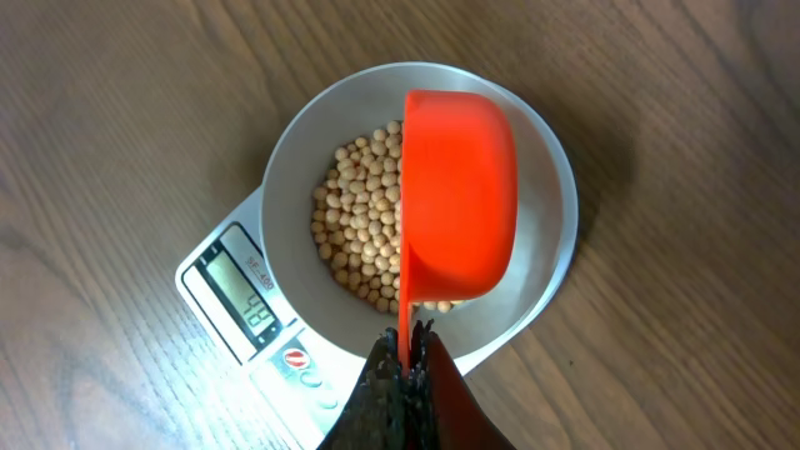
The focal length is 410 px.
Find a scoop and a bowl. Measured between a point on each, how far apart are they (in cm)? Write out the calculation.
Scoop: pixel (459, 156), depth ~ 9.1 cm
Bowl: pixel (354, 108), depth ~ 17.6 cm
Gap across the image ~ 4.8 cm
Depth gap = 17.6 - 9.1 = 8.5 cm
Total distance = sqrt(gap across the image**2 + depth gap**2) = sqrt(4.8**2 + 8.5**2) = 9.8 cm
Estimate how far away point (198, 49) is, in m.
0.27
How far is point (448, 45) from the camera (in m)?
0.24
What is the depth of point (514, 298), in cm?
16.4
